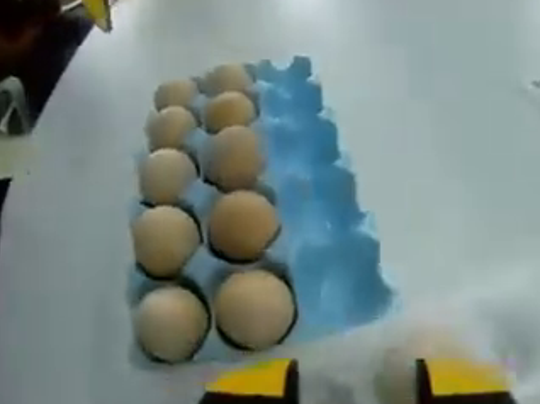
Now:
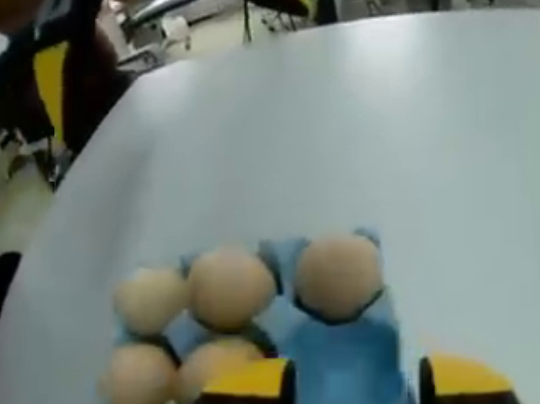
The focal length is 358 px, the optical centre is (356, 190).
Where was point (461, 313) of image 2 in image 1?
[513, 63]
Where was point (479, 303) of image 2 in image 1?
[526, 62]
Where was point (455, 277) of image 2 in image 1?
[510, 44]
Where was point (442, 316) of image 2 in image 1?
[500, 62]
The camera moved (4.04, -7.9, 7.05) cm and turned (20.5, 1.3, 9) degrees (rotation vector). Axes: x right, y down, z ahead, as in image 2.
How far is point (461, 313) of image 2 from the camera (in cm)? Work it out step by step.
In image 1: (513, 63)
Lens distortion: too large to triangulate
Depth by eye: about 16.0 cm
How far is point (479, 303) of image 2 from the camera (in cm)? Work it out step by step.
In image 1: (526, 62)
Lens distortion: too large to triangulate
Depth by eye: about 16.3 cm
